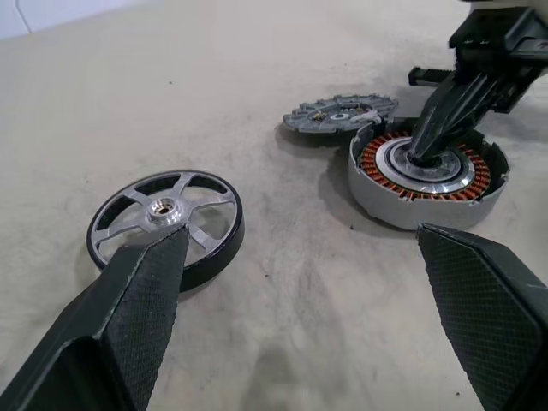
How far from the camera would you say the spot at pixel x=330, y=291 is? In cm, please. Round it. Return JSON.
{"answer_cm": 17}
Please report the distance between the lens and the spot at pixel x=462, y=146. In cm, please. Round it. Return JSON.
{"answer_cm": 21}
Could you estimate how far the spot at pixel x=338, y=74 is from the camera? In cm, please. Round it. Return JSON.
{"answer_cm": 36}
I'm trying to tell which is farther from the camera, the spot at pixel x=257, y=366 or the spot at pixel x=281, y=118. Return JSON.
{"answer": "spot at pixel x=281, y=118"}
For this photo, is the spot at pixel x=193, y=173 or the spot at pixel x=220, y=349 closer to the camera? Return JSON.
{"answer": "spot at pixel x=220, y=349"}
